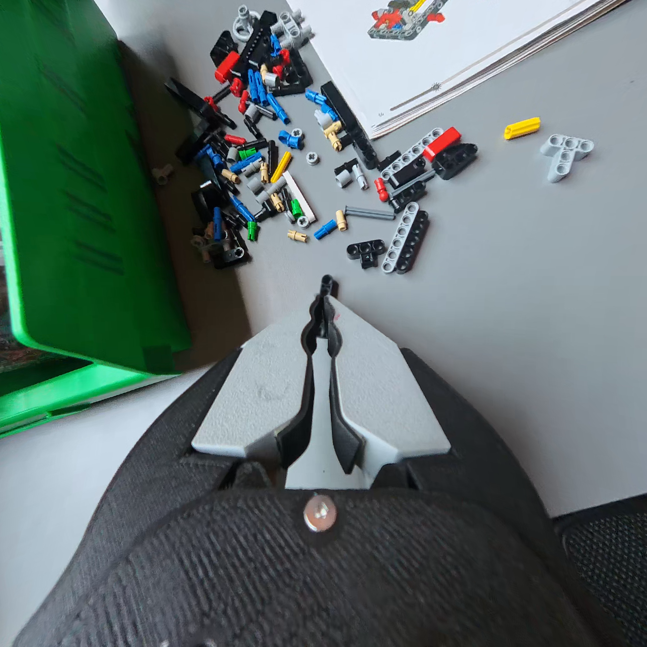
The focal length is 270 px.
What distance separates the grey table at pixel (490, 315) from the small black pin at pixel (326, 283)? Roughly is fine. Approximately 10 cm
How far is point (88, 100) from point (103, 257)? Roughly is fine. Approximately 10 cm
How far is point (322, 335) beyond point (103, 257) as seen from the camera? Roughly is fine. Approximately 4 cm
What's the depth to the small black pin at pixel (326, 283)? Roughly is fine. Approximately 17 cm
What is the distance between the camera and the green bin at pixel (80, 210)? Roughly is fine. Approximately 12 cm
how much further is point (103, 4) than the grey table at pixel (490, 315) from the cam
Roughly is fine. Approximately 7 cm
I want to know how far point (363, 91) is from the camera. Roughly is fine. Approximately 18 cm
Please give distance of point (363, 91) from the green bin at pixel (80, 210). Roughly is fine. Approximately 18 cm
